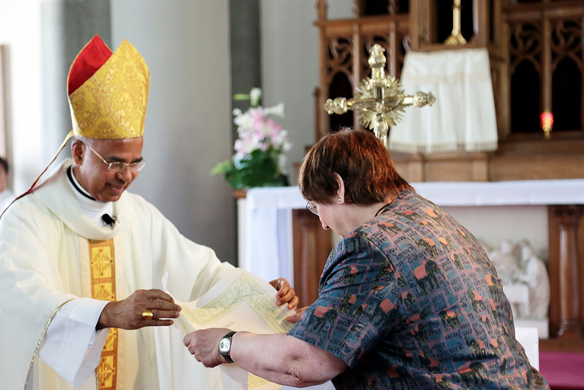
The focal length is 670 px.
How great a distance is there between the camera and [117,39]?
6.36m

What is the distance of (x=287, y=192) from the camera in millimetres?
5305

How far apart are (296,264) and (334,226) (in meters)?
3.64

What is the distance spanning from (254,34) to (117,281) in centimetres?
541

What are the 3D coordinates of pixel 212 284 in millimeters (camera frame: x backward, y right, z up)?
(-2883, -346, -388)

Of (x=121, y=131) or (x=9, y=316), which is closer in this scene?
(x=9, y=316)

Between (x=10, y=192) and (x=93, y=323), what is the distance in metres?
4.44

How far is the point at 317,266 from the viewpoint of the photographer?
557 centimetres

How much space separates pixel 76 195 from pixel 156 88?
430cm

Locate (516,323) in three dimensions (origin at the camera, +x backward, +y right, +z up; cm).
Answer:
(-497, 168, -96)

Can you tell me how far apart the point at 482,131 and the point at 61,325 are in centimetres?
399

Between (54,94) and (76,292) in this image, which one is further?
(54,94)

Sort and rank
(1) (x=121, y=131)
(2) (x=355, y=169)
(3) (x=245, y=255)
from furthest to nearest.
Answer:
1. (3) (x=245, y=255)
2. (1) (x=121, y=131)
3. (2) (x=355, y=169)

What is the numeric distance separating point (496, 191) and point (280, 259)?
1868 millimetres

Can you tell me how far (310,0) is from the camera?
307 inches

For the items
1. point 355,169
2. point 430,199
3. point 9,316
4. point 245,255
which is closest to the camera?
point 355,169

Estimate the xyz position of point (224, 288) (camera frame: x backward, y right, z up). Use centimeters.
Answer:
(-252, -26, -35)

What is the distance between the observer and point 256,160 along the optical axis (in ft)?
19.7

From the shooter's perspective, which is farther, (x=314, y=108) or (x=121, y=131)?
(x=314, y=108)

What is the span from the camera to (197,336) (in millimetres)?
2047

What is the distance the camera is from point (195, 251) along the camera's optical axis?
9.86ft

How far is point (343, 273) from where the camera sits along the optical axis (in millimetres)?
1748

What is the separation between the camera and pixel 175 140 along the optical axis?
6.95 meters
